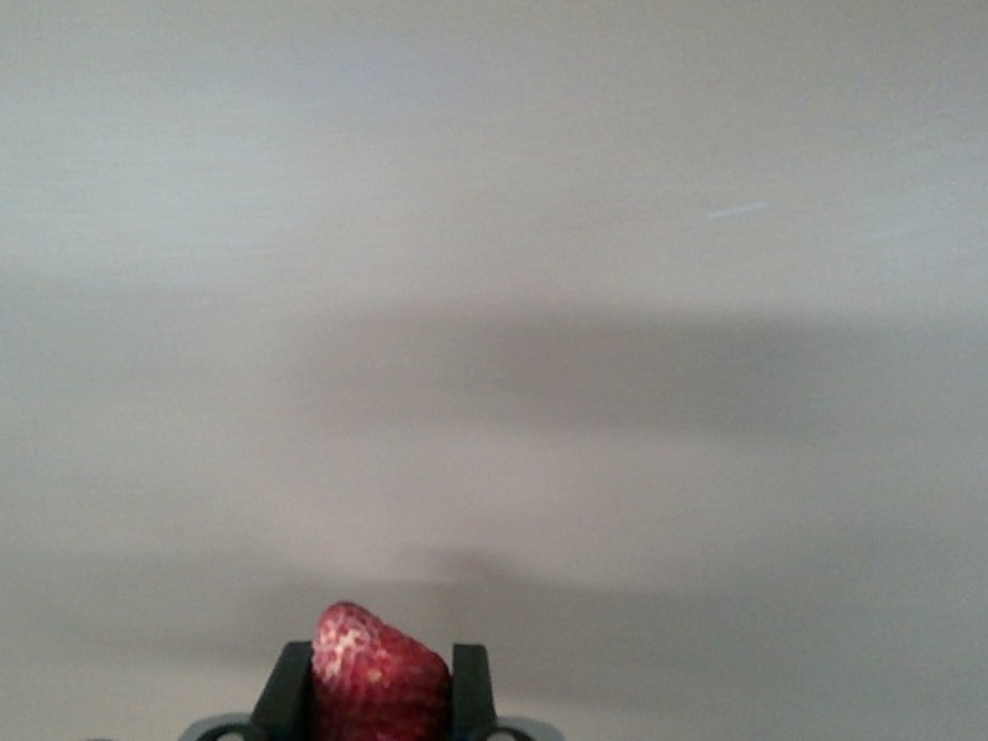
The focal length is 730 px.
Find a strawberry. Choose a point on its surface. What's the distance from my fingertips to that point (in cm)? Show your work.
Where the fingertips would meet: at (388, 687), depth ~ 16.4 cm
Strawberry: at (383, 687), depth ~ 13.7 cm
Forward = object depth - fingertip depth = 13.7 - 16.4 = -2.7 cm
Right of the fingertips ~ 0.1 cm
Down from the fingertips ~ -1.0 cm
Distance = sqrt(forward**2 + right**2 + down**2) = sqrt((-2.7)**2 + 0.1**2 + (-1.0)**2) = 2.9 cm
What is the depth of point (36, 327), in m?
0.194
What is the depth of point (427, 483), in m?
0.198
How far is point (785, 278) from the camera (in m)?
0.182
